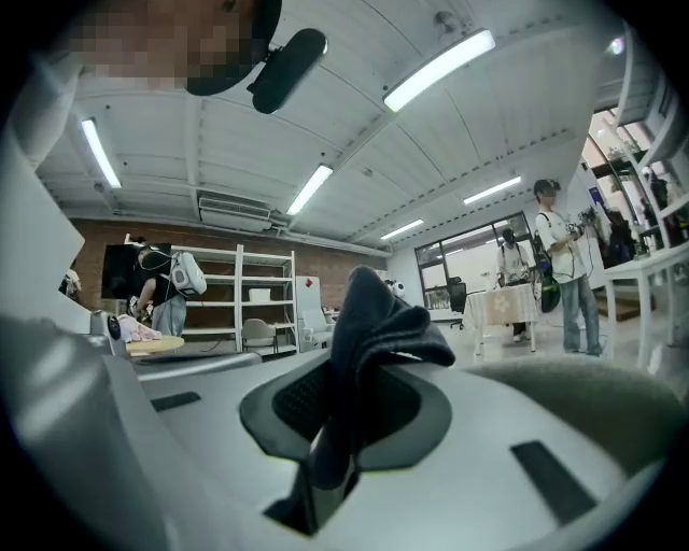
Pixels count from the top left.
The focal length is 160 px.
Prompt: How far into the scene is the spot at (409, 160), counting from the camera, in feet? Roughly is fine.
Response: about 7ft

Prompt: Range to the spot at (474, 266), in feet? Roughly is fine.
Response: about 13ft

Prompt: Is the separation between the spot at (497, 291) and the camera under 3ft? (Y/N)
Response: N

Prompt: distance from camera to the spot at (382, 220), in feet? Roughly is fine.
Response: about 13ft

Prompt: Which is the closer of the two, the spot at (285, 200) or the spot at (331, 226)?
Response: the spot at (285, 200)

Prompt: Straight-line distance, the spot at (497, 291) to the spot at (409, 160), in feet? Roughly is fine.
Response: about 7ft

